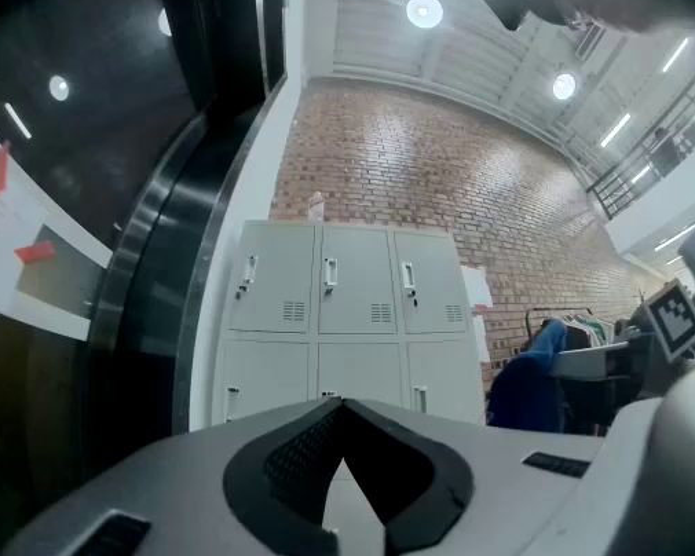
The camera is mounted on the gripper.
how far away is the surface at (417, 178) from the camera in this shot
It's about 1.637 metres away.

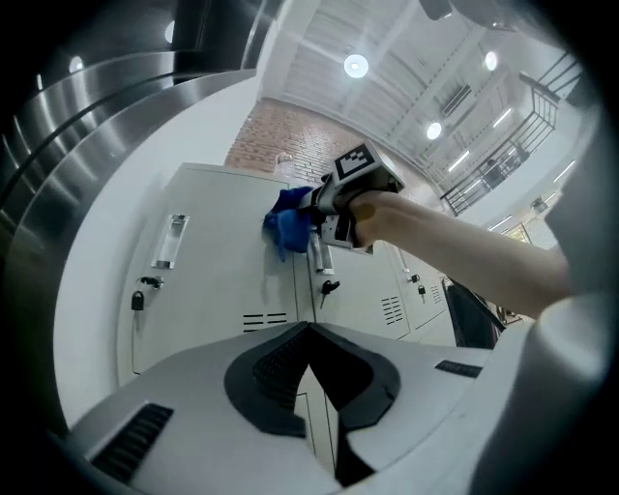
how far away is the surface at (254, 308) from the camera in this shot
It's about 0.205 metres away.

